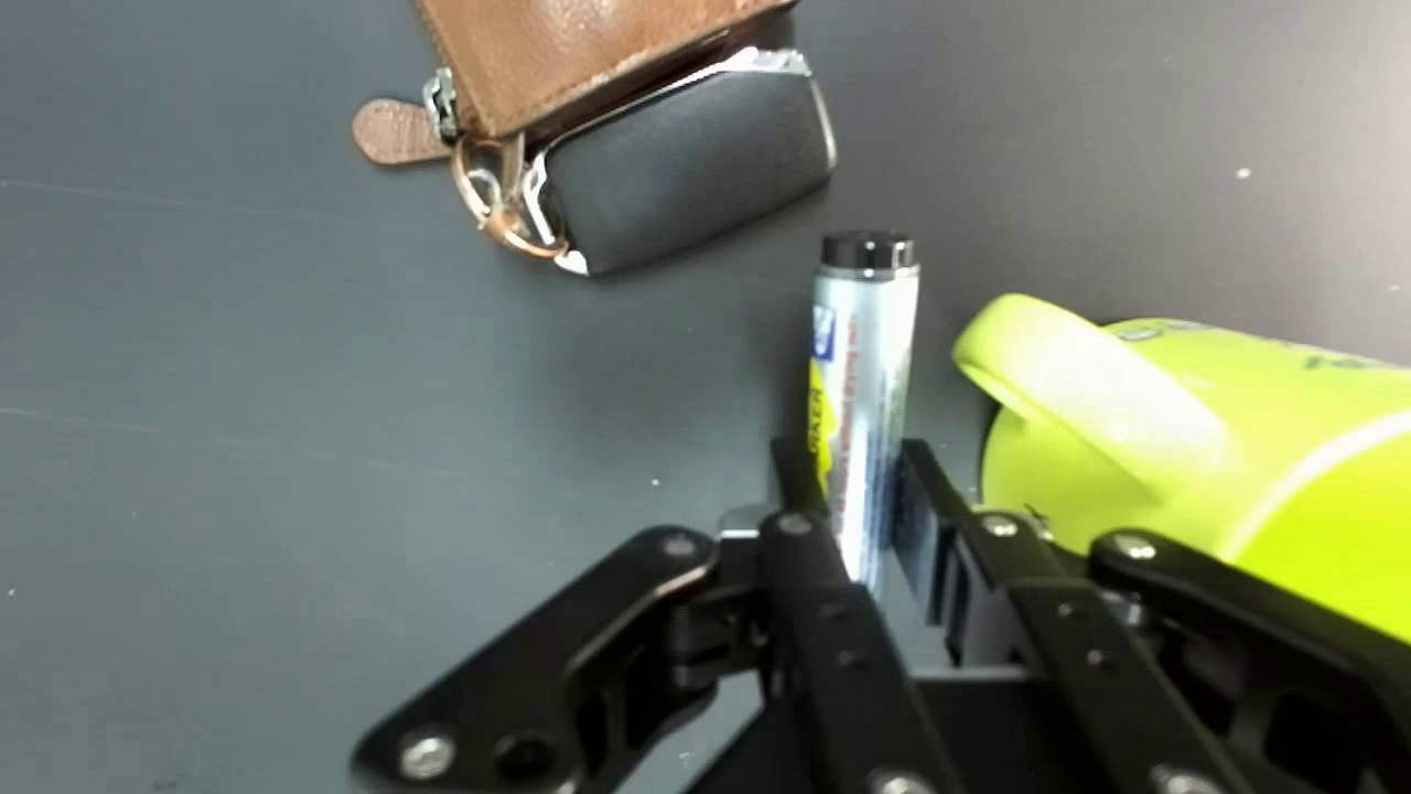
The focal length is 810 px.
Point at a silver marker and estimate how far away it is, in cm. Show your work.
Location: (866, 365)
Edge pixels: (809, 408), (904, 415)
Size in the image = sqrt((904 - 809)^2 + (415 - 408)^2) = 95 px
Actual size ≈ 1.9 cm
Depth = focal length * actual size / size in the image = 810 * 1.9 / 95 = 16.2 cm
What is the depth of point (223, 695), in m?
0.238
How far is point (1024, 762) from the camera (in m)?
0.083
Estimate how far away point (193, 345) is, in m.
0.212
